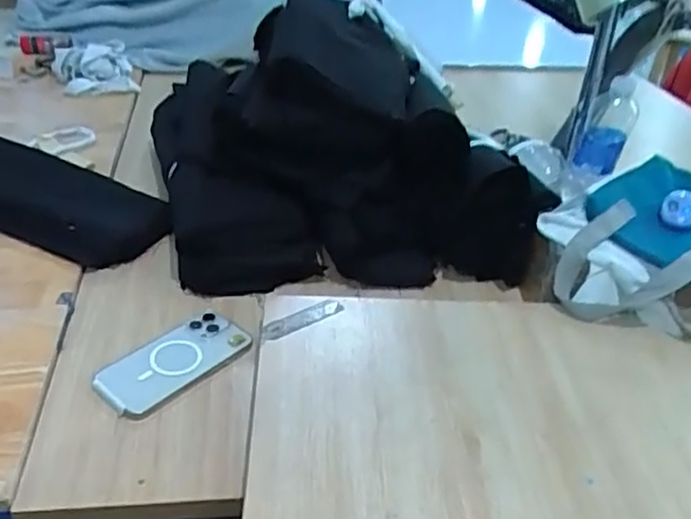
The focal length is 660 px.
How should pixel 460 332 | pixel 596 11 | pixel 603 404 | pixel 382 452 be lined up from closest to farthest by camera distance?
pixel 382 452 → pixel 603 404 → pixel 460 332 → pixel 596 11

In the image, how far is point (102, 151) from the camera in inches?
42.28

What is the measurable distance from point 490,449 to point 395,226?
0.37 m

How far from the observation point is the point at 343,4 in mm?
975

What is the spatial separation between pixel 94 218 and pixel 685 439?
715 mm

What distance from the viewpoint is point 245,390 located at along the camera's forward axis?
26.32 inches

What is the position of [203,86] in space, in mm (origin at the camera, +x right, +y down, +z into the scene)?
(-240, -292, 1102)

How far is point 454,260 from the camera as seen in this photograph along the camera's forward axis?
2.850 feet

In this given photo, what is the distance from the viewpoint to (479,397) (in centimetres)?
61.0

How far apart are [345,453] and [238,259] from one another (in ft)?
1.02

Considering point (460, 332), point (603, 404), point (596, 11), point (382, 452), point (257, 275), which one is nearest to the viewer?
point (382, 452)

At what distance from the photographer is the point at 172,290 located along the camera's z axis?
0.80 metres

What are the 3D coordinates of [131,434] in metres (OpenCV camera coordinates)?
(-0.200, 0.163, 0.607)

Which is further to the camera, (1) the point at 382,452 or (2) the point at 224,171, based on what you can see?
(2) the point at 224,171

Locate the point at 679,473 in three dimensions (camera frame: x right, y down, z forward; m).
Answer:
(0.279, 0.179, 0.567)

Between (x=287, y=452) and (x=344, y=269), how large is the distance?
13.75 inches

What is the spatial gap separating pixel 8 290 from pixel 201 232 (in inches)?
9.44

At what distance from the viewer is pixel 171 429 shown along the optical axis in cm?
61.6

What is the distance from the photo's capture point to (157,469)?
0.58 m

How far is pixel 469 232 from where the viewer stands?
849 millimetres

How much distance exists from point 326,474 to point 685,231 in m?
0.51

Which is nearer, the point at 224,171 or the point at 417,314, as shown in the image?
the point at 417,314

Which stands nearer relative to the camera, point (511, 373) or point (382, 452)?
point (382, 452)
